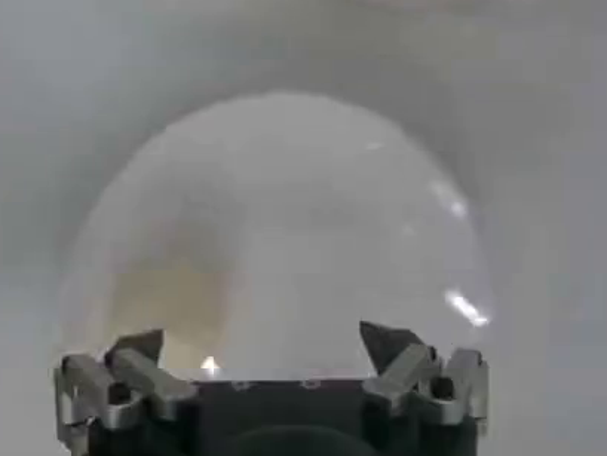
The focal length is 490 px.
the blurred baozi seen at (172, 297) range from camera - 32.2 centimeters
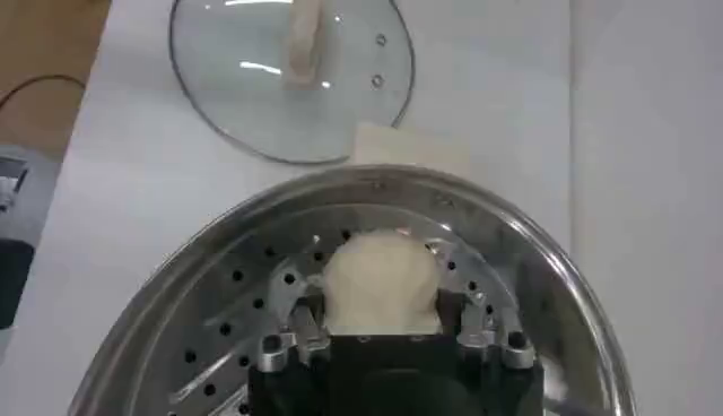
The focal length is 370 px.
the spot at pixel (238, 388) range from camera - 22.4 centimeters
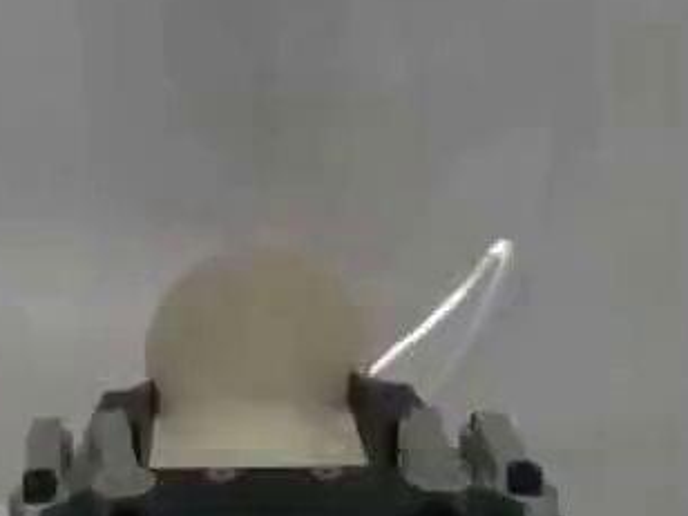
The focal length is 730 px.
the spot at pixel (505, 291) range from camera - 34.3 centimeters
